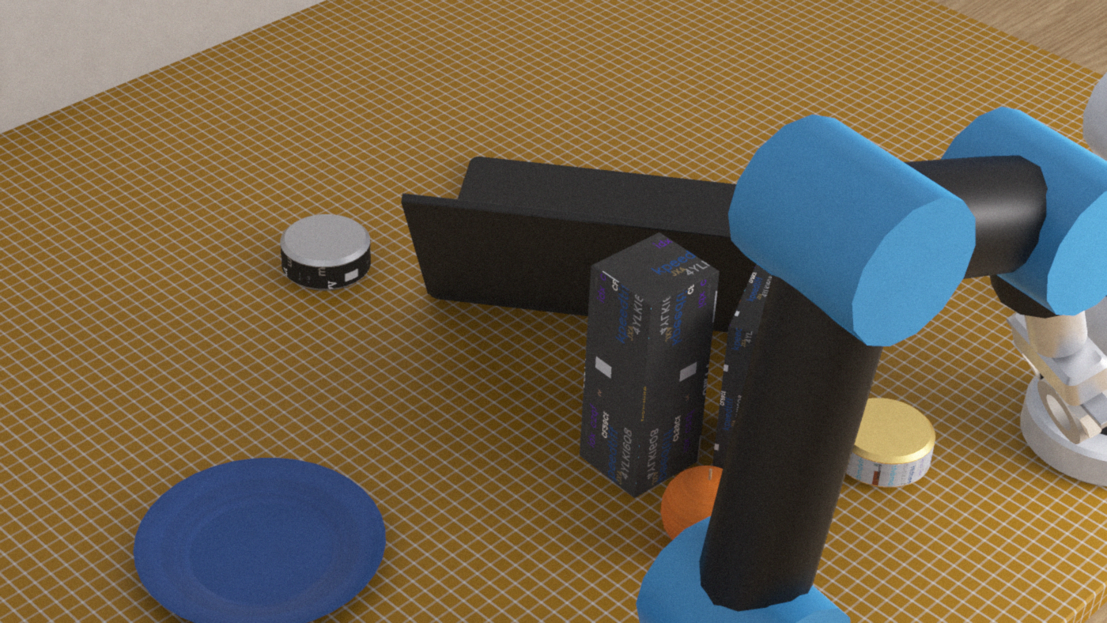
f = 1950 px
more remote of the box at [647, 362] and the surface at [341, 171]:
the surface at [341, 171]
more remote of the surface at [844, 190] and the plate at [259, 543]:
the plate at [259, 543]
more remote of the surface at [713, 352] and the surface at [1091, 435]:
the surface at [713, 352]
more remote of the can at [891, 445] and the surface at [807, 577]:
the can at [891, 445]
real distance the box at [647, 362] to the can at [891, 445]:
0.8 feet
